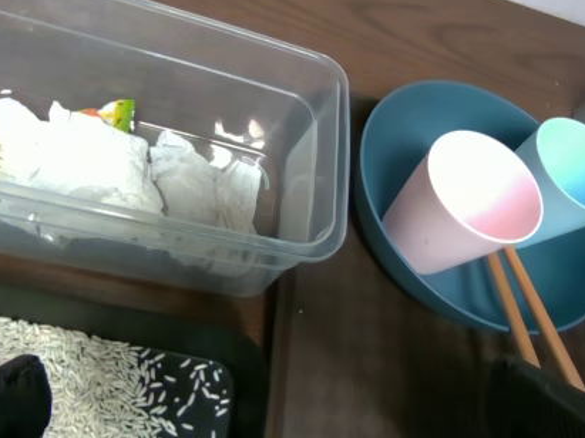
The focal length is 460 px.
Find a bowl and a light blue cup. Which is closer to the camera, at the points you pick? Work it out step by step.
Bowl: at (433, 108), depth ≈ 37.7 cm
Light blue cup: at (578, 167), depth ≈ 33.2 cm
Depths: 33.2 < 37.7
Closer: light blue cup
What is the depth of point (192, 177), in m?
0.28
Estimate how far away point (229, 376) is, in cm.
26.5
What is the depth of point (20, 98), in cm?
31.3
